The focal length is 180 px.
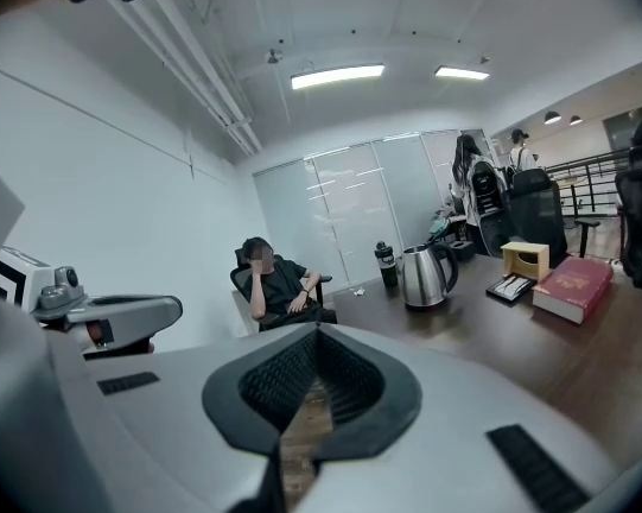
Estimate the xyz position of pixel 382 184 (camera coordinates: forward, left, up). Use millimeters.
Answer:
(2907, -1096, 1259)

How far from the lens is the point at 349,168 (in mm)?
2863

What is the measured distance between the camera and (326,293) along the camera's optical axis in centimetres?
318.4

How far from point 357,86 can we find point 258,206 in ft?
9.559

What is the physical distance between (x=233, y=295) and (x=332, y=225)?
6.251ft

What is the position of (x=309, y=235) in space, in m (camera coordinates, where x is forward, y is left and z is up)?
(3.023, 0.203, 0.353)

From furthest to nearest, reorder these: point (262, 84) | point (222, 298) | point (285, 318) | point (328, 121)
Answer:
point (328, 121), point (262, 84), point (222, 298), point (285, 318)

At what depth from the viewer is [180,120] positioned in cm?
135.8

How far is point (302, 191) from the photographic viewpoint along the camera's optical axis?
9.551ft

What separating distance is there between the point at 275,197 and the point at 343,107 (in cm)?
211.0

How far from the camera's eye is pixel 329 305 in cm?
273.4

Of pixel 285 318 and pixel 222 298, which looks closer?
pixel 285 318

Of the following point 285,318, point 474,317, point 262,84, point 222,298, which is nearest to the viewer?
point 474,317

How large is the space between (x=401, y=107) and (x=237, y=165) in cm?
334.8

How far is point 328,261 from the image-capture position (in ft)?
10.166

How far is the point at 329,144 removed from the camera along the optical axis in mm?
2784

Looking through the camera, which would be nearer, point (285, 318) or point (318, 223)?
point (285, 318)

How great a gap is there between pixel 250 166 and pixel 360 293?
298.2 centimetres

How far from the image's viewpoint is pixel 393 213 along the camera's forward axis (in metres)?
2.985

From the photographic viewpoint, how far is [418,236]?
3059 millimetres

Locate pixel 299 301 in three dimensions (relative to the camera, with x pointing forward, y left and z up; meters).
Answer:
(1.246, 0.150, -0.315)

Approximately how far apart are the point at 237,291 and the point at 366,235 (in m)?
2.196

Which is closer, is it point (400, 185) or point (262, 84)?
point (262, 84)
